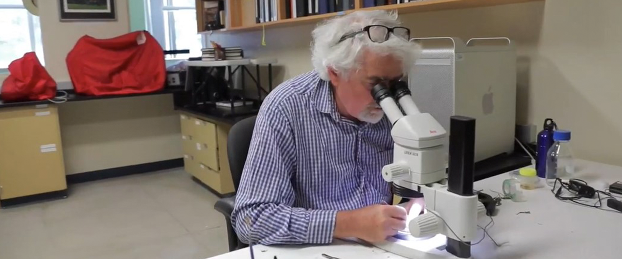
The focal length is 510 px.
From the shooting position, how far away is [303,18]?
2.79 metres

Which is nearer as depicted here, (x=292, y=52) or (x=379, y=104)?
(x=379, y=104)

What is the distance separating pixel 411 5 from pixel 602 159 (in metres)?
0.95

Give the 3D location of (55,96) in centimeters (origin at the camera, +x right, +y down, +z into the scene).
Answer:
(-187, -24, 369)

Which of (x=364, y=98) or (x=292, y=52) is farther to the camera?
(x=292, y=52)

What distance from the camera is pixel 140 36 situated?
13.6 feet

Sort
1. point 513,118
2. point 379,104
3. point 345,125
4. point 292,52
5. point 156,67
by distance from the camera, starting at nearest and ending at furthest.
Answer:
point 379,104 < point 345,125 < point 513,118 < point 292,52 < point 156,67

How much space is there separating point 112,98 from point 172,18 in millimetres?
995

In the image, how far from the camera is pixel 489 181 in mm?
1654

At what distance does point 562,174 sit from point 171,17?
389 centimetres

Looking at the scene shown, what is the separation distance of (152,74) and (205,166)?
38.2 inches

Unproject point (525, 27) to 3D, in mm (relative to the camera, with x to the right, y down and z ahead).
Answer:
(856, -406, 2014)

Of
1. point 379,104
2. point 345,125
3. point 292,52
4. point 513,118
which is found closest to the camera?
point 379,104

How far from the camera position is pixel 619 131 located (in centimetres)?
179

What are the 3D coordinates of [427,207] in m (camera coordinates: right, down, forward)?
(0.24, 0.16, 1.03)

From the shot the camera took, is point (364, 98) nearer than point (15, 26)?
Yes

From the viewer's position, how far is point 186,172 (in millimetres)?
4410

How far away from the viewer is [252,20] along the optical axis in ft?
11.4

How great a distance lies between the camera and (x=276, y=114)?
1.29m

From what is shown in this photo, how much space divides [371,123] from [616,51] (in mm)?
991

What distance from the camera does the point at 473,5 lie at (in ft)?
7.02

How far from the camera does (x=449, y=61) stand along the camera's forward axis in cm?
174

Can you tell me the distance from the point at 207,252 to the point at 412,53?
6.04ft
